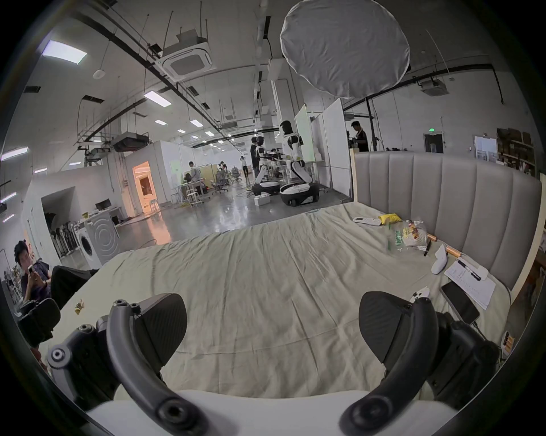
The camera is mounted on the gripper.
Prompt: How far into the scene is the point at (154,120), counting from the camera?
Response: 509.5 cm.

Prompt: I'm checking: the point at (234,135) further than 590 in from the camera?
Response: No.

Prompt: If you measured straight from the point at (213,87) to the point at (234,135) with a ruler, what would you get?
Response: 246.7 cm.

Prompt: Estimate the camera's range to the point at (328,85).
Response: 85.6 cm.

